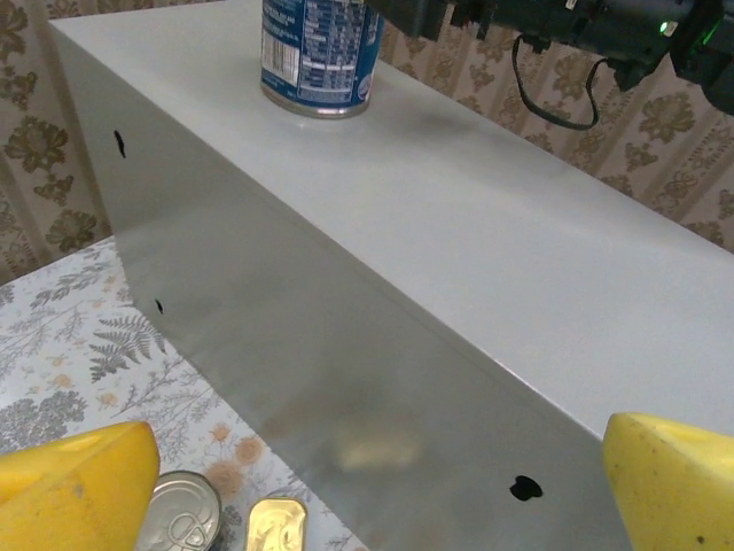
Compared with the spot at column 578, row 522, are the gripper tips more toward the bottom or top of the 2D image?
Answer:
top
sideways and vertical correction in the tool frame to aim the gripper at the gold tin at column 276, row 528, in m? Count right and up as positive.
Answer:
[-0.088, -0.312]
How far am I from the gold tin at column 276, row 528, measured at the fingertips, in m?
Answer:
0.377
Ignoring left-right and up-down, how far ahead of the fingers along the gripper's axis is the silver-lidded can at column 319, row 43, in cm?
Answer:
24.2
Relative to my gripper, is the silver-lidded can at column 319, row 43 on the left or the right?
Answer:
left
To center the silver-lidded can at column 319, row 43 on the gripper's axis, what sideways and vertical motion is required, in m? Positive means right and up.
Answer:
[-0.035, 0.082]
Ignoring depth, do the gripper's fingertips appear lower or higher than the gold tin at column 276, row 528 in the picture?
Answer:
higher
